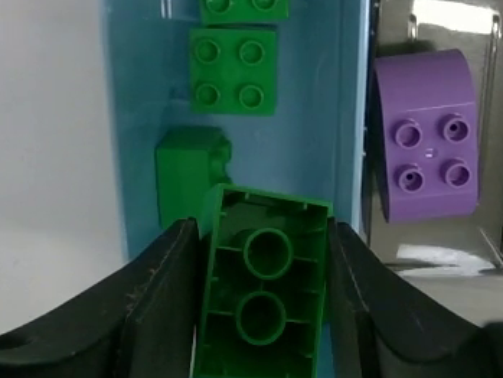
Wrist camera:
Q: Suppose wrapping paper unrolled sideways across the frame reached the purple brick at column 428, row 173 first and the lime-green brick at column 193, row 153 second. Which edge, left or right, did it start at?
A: Right
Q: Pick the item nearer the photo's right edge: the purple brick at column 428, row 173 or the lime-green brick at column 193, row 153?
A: The purple brick
